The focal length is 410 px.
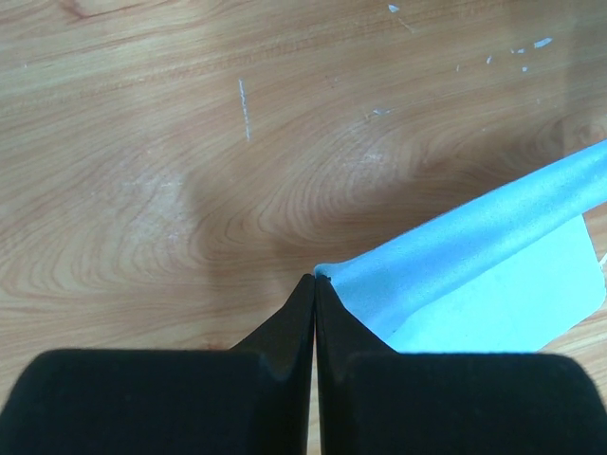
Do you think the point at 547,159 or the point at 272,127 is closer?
the point at 272,127

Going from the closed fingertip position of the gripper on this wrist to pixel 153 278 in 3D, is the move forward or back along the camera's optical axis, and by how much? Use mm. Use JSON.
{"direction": "forward", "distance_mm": 19}

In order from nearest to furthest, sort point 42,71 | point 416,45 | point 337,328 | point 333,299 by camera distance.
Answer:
1. point 337,328
2. point 333,299
3. point 42,71
4. point 416,45

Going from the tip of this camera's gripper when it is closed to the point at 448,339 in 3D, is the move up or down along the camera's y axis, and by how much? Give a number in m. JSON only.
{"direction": "down", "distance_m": 0.035}

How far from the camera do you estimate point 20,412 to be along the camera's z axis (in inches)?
1.22

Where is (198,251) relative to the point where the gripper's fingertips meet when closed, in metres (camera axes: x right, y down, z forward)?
(-0.046, -0.010, 0.019)

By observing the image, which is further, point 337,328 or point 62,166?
point 62,166

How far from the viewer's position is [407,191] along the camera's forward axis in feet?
0.587

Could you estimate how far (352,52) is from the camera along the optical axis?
162 millimetres

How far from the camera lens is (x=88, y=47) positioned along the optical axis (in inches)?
5.74

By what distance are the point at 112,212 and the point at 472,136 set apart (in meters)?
0.154

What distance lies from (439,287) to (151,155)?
0.402 feet

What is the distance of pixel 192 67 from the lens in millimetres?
153

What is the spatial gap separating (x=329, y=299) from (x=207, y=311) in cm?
7.8

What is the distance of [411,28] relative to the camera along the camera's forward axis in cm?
16.4

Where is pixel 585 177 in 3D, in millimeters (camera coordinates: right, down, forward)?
(109, -19, 154)

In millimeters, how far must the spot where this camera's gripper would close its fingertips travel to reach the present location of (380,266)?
27

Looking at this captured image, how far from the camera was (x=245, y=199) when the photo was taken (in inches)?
6.59

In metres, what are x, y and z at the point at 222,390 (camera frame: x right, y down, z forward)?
(-0.006, 0.013, 0.032)

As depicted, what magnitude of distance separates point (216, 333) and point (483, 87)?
0.514 feet

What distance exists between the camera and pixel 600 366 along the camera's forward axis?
8.76 inches

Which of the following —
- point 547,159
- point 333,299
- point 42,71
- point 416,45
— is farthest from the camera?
point 547,159

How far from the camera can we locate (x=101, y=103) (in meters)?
0.150

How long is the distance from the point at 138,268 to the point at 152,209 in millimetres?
25

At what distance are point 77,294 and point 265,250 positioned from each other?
7.6cm

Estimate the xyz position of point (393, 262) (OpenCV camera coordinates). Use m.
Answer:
(0.034, 0.013, 0.155)
